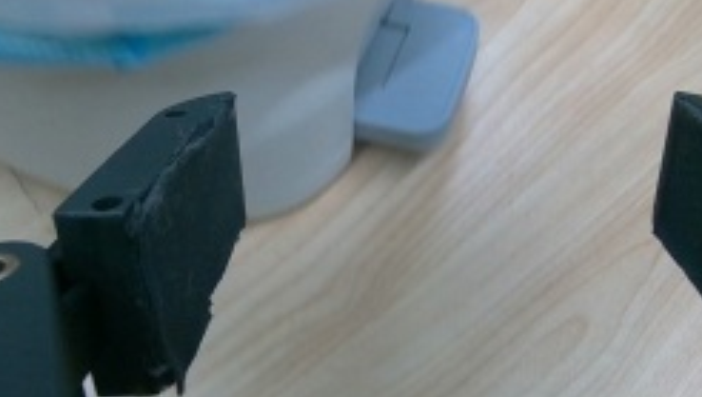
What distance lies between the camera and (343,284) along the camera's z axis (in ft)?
0.739

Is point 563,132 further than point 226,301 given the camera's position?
Yes

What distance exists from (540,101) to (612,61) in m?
0.044

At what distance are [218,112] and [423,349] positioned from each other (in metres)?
0.137

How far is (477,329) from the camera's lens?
0.214 metres

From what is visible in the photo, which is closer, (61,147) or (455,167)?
(61,147)

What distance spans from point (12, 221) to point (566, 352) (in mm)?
206

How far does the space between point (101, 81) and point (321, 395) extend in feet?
0.382

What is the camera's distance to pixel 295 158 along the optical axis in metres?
0.210

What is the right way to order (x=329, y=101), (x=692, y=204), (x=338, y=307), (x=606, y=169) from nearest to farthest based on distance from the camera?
(x=692, y=204), (x=329, y=101), (x=338, y=307), (x=606, y=169)

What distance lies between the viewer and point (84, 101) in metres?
0.183

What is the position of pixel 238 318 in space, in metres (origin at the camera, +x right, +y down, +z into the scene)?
(-0.038, 0.041, 0.221)

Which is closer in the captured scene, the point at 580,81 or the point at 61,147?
the point at 61,147

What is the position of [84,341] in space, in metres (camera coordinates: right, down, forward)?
(-0.030, 0.016, 0.075)

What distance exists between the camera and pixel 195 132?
0.302ft

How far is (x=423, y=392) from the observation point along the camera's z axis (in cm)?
20.5

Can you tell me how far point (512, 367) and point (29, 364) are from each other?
173 mm

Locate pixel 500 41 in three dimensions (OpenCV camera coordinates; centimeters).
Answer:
(7.1, -7.4, 28.2)

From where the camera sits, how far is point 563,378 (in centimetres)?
20.3

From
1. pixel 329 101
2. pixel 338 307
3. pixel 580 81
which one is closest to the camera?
pixel 329 101

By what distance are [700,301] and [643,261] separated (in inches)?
0.91

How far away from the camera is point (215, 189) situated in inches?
3.81

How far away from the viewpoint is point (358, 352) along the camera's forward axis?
212 millimetres
